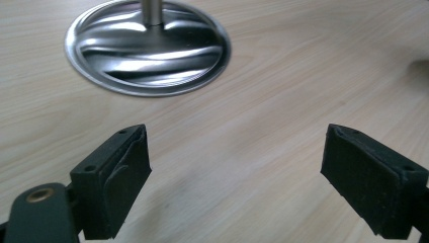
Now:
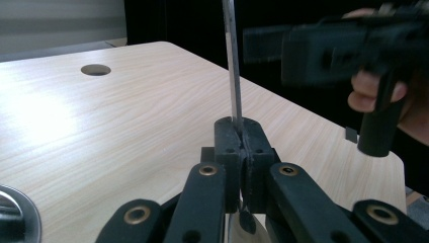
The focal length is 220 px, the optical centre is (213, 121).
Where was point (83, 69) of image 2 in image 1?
out of view
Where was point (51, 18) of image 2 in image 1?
out of view
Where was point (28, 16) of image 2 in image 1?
out of view
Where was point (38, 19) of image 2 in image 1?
out of view
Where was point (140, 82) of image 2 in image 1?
out of view
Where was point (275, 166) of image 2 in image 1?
on the gripper
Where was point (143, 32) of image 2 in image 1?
out of view
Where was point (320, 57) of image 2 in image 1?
moved
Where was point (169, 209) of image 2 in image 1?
on the gripper
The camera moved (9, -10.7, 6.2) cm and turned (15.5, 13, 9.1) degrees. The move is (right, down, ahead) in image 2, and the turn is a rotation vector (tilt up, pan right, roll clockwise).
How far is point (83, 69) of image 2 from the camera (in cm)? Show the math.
Same point in image 1: out of view, so can't triangulate
Depth ≈ 39.1 cm
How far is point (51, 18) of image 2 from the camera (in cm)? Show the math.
Same point in image 1: out of view, so can't triangulate
Depth ≈ 117.5 cm
